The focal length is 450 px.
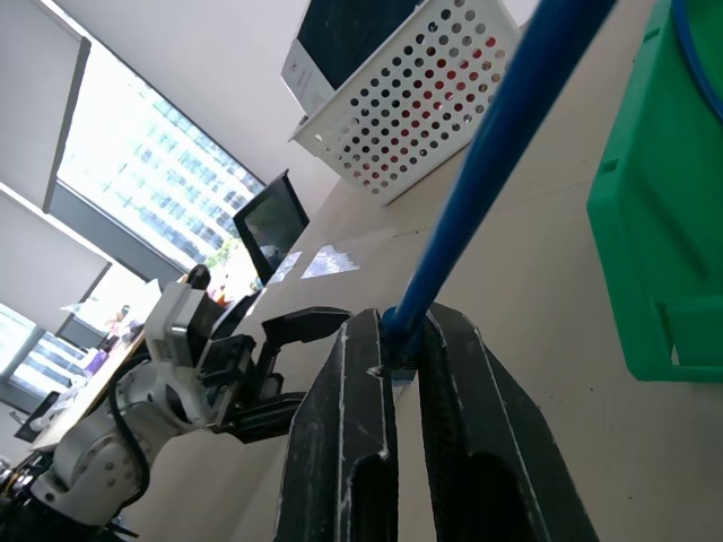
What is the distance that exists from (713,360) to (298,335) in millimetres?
258

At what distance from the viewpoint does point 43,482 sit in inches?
11.99

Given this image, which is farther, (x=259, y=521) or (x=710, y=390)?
(x=259, y=521)

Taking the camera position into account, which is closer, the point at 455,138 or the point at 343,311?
the point at 343,311

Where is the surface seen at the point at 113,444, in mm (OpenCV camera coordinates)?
(-173, 124, 316)

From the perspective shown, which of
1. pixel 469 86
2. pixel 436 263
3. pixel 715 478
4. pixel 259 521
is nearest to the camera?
pixel 436 263

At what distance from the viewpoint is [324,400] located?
66 mm

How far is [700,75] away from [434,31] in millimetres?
278

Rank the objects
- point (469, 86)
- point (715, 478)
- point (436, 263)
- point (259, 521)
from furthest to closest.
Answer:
point (469, 86) → point (259, 521) → point (715, 478) → point (436, 263)

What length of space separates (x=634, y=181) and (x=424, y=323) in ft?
0.344

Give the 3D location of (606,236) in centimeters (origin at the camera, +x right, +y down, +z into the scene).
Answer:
(7.8, -1.1, 13.8)

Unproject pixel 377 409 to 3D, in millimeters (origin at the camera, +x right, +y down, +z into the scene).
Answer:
(3, 20, 64)

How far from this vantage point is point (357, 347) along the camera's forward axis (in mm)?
76

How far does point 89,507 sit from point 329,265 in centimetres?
33.8

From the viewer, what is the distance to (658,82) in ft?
0.565

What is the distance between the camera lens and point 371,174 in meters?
0.536

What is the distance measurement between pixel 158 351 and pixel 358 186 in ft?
1.068

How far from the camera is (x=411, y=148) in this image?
50.4 centimetres

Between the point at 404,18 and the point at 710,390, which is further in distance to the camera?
the point at 404,18

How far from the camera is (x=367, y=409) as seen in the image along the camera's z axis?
0.208ft

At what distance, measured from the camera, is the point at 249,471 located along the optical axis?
1.143 feet

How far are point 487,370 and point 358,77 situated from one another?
452 mm

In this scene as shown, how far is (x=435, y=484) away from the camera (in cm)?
6.7
